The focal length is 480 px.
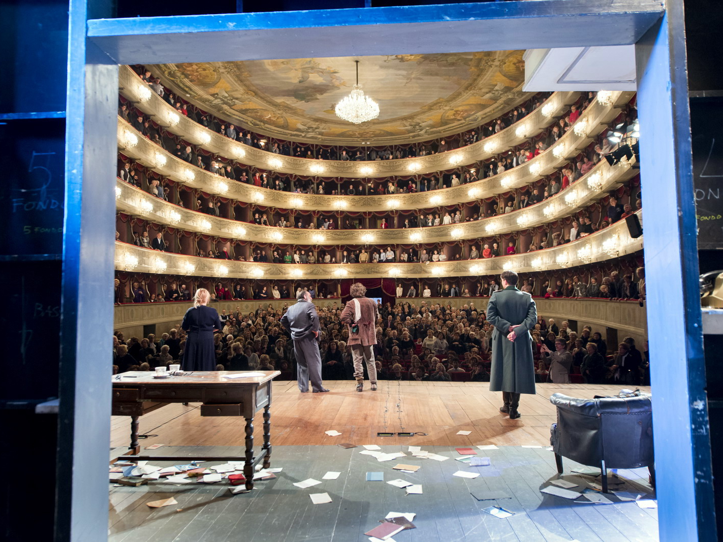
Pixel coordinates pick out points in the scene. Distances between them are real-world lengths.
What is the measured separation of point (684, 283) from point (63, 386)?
2.72 metres

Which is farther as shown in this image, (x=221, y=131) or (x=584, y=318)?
(x=221, y=131)

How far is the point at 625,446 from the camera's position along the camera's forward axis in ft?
11.8

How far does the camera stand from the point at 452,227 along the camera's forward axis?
20942 millimetres

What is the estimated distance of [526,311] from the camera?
5752 millimetres

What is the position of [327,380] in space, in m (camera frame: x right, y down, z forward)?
(-0.65, 2.10, 9.15)

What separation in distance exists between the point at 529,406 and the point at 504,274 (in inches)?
82.0

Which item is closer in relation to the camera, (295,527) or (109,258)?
(109,258)

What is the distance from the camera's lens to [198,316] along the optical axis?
21.7 ft

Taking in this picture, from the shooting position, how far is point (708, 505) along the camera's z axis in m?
1.91

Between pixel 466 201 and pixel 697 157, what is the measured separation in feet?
61.7

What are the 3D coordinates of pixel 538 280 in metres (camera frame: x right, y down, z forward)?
(6.45, 0.33, 17.36)

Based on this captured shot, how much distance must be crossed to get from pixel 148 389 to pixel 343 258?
1880 centimetres

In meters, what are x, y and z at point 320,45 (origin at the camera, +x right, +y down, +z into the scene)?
(-0.21, -1.17, 2.48)

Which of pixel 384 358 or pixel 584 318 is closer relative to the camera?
pixel 384 358

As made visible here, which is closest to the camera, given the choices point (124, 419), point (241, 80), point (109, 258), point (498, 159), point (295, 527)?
point (109, 258)

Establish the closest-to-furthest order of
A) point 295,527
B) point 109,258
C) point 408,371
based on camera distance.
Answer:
point 109,258
point 295,527
point 408,371

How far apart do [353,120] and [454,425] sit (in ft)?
40.0

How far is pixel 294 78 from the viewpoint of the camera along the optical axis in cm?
1641

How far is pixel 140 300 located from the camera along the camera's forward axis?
536 inches

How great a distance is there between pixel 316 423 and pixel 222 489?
206 cm

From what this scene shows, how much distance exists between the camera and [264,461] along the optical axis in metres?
4.37

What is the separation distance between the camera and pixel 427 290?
862 inches
